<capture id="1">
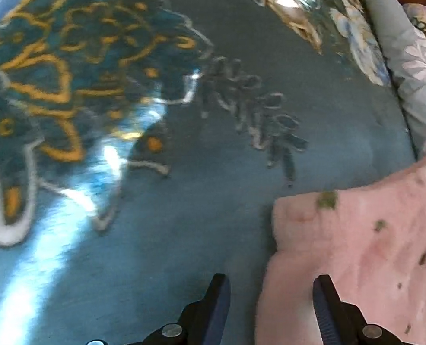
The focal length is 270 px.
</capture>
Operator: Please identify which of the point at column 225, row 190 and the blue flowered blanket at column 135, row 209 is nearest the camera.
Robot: the blue flowered blanket at column 135, row 209
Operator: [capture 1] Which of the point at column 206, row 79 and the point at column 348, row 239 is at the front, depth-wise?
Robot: the point at column 348, row 239
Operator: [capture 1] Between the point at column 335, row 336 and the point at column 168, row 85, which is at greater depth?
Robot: the point at column 168, row 85
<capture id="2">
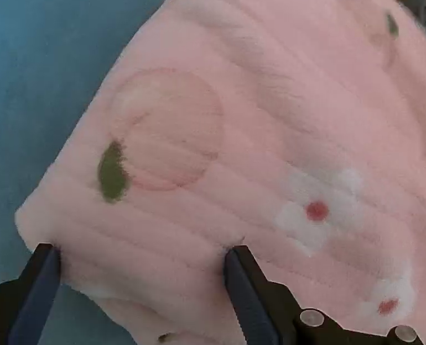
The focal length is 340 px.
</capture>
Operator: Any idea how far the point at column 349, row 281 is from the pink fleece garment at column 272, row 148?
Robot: 0.073 metres
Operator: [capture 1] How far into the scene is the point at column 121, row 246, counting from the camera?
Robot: 0.108 metres
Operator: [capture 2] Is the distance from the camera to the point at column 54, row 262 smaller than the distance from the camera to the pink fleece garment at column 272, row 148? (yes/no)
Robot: yes
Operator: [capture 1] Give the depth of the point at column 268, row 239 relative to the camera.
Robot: 0.155 metres
